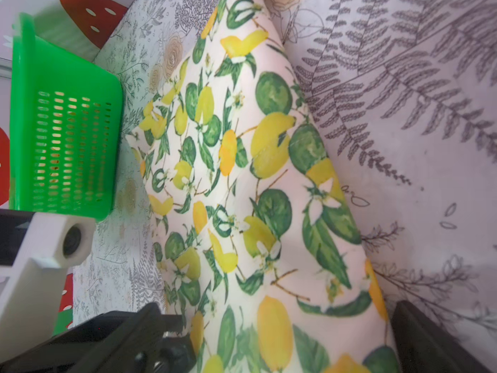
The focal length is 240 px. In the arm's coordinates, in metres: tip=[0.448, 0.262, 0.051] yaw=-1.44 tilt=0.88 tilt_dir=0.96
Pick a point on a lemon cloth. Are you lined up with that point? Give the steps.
Lemon cloth: pixel (264, 265)
Spot straight below the gripper: (287, 313)
Error right in the image ≈ -0.016 m
Error up in the image ≈ 0.015 m
Image right, in the arm's axes = (cos(yaw), sin(yaw)) = (cos(-1.44), sin(-1.44)) = (0.130, -0.991)
Image up, in the arm's axes = (-sin(yaw), cos(yaw)) = (0.991, 0.130)
Move = error right · image right + error up · image up = -0.016 · (0.130, -0.991) + 0.015 · (0.991, 0.130) = (0.013, 0.018) m
New position = tip + move = (0.448, 0.262) + (0.013, 0.018) = (0.461, 0.280) m
Length of the move = √(0.013² + 0.018²) = 0.022 m
Lined up (within 0.02 m)? 0.022 ≥ 0.02, so no
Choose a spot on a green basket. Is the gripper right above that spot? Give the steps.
Green basket: pixel (67, 96)
Spot straight below the gripper: (287, 313)
Error right in the image ≈ -0.289 m
Error up in the image ≈ 0.153 m
Image right, in the arm's axes = (cos(yaw), sin(yaw)) = (cos(-1.44), sin(-1.44)) = (0.130, -0.991)
Image up, in the arm's axes = (-sin(yaw), cos(yaw)) = (0.991, 0.130)
Move = error right · image right + error up · image up = -0.289 · (0.130, -0.991) + 0.153 · (0.991, 0.130) = (0.114, 0.306) m
New position = tip + move = (0.448, 0.262) + (0.114, 0.306) = (0.562, 0.568) m
Length of the move = √(0.114² + 0.306²) = 0.327 m
Lined up (within 0.02 m)? 0.327 ≥ 0.02, so no
